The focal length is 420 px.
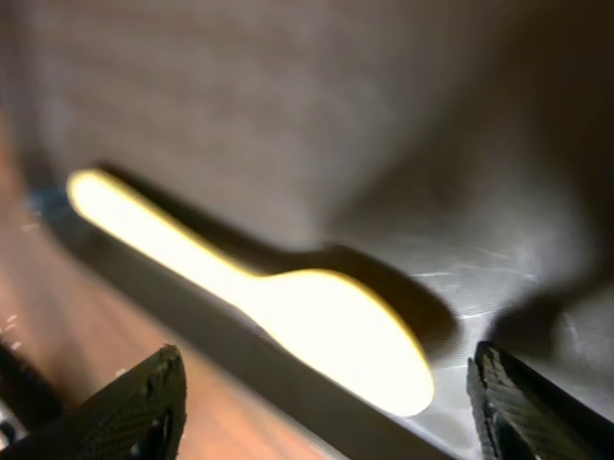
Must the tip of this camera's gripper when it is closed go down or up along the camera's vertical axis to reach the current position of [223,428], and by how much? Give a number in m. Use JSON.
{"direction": "down", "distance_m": 0.058}

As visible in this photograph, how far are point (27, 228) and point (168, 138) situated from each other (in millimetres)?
164

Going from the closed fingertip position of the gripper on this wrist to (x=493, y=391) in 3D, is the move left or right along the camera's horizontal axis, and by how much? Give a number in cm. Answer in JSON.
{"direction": "right", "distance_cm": 3.4}

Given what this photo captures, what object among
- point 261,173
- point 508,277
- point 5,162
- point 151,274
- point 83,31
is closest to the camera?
point 508,277

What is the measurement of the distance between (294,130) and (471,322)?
6.6cm

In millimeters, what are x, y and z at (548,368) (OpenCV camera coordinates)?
(54, 31, 91)

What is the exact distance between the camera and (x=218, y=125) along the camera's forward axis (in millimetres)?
128

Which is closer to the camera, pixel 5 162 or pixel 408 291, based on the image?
pixel 408 291

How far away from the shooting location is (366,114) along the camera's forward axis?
0.097m

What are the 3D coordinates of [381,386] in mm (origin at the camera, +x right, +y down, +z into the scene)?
(20, 42, 109)

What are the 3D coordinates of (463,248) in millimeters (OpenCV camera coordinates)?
(36, 4, 94)

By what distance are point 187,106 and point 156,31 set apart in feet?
0.081

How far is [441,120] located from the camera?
8.7 centimetres

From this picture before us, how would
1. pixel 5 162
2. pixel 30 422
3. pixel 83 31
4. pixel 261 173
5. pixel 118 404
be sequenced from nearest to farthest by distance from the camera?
pixel 118 404 < pixel 261 173 < pixel 83 31 < pixel 5 162 < pixel 30 422

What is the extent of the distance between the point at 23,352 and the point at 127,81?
12.25 inches

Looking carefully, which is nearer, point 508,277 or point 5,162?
point 508,277

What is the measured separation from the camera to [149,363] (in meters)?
0.083

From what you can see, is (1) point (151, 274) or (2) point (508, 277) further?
(1) point (151, 274)

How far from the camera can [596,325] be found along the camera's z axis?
0.270ft

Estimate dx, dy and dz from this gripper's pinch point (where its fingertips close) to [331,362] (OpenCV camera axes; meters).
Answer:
(0.004, 0.002, 0.020)

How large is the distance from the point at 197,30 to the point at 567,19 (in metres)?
0.094

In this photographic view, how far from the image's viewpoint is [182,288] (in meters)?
0.170

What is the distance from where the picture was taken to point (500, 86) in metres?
0.079

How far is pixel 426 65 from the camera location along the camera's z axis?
0.085 m

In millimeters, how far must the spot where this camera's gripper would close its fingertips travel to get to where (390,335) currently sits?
21

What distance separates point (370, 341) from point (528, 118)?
0.063 meters

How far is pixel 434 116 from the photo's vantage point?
0.287 feet
